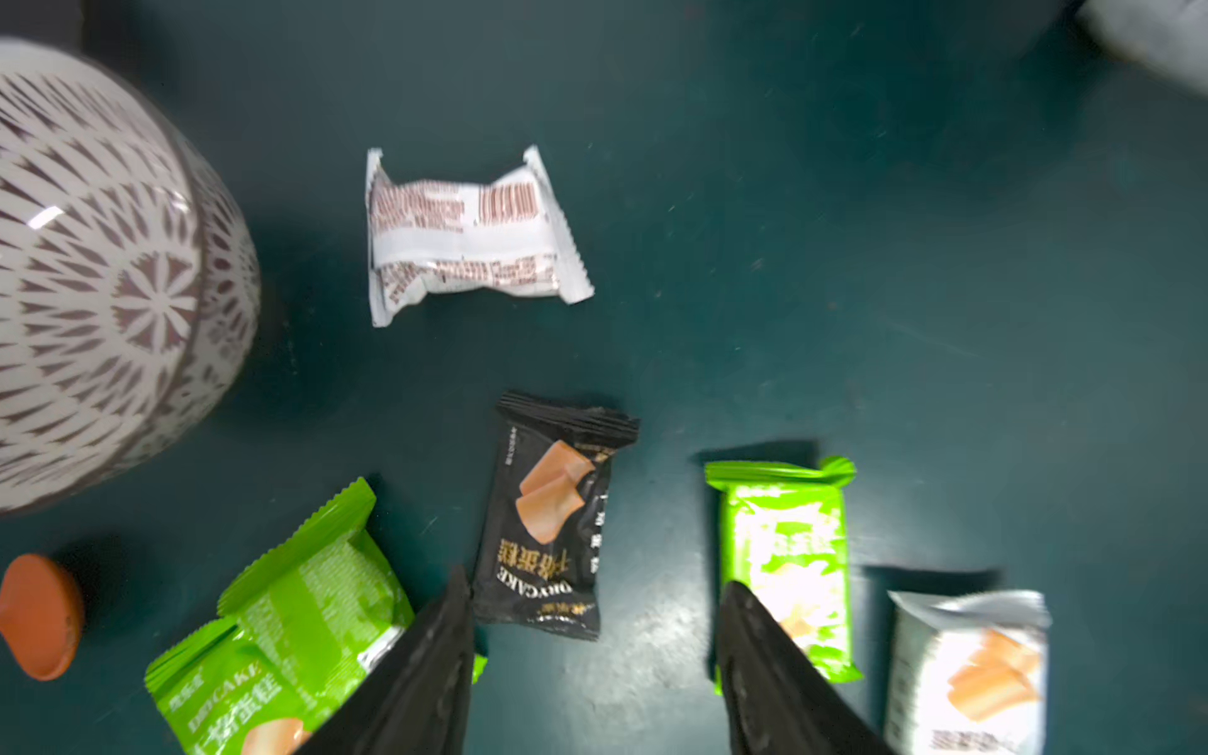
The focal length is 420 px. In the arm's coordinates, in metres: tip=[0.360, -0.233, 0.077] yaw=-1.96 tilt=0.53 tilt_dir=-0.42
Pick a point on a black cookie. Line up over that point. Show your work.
Black cookie: pixel (552, 516)
Going straight down, the gripper lands at: (595, 524)
Offset right in the image ≈ -0.015 m
Offset up in the image ≈ 0.003 m
Image right, in the arm's axes = (cos(yaw), sin(yaw)) = (cos(-1.96), sin(-1.96)) = (-0.379, -0.925)
Image up, in the arm's axes = (-sin(yaw), cos(yaw)) = (0.925, -0.379)
Move = offset right * image right + offset up * image up = -0.015 * (-0.379, -0.925) + 0.003 * (0.925, -0.379) = (0.008, 0.013) m
Goal = tip + move = (0.360, -0.233) + (0.008, 0.013) = (0.368, -0.220) m
Distance to move = sqrt(0.008^2 + 0.013^2) = 0.015 m
Lined up already (within 0.02 m)? 0.015 < 0.02, so yes
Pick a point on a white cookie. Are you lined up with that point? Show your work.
White cookie: pixel (464, 234)
Going straight down, the gripper lands at: (595, 524)
Offset right in the image ≈ -0.045 m
Offset up in the image ≈ 0.095 m
Image right, in the arm's axes = (cos(yaw), sin(yaw)) = (cos(-1.96), sin(-1.96)) = (-0.379, -0.925)
Image up, in the arm's axes = (-sin(yaw), cos(yaw)) = (0.925, -0.379)
Move = offset right * image right + offset up * image up = -0.045 * (-0.379, -0.925) + 0.095 * (0.925, -0.379) = (0.105, 0.006) m
Goal = tip + move = (0.360, -0.233) + (0.105, 0.006) = (0.465, -0.227) m
Distance to move = sqrt(0.105^2 + 0.006^2) = 0.105 m
Lined up (within 0.02 m)? 0.105 >= 0.02, so no
